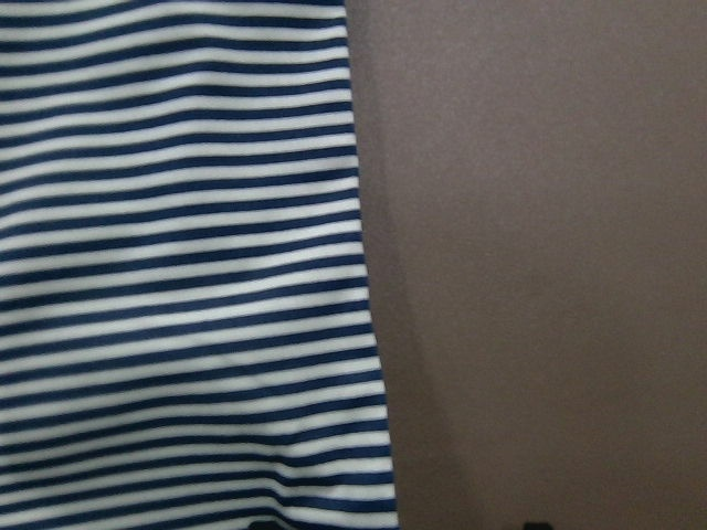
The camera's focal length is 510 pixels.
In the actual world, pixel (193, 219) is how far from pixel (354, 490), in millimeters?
80 millimeters or so.
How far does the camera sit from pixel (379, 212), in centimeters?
Pixel (379, 212) sits about 15.0 centimeters away.
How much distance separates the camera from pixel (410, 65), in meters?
I'd estimate 0.151 meters.
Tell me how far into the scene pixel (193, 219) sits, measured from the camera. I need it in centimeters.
It's about 13.3 centimeters away.
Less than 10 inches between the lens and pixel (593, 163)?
yes
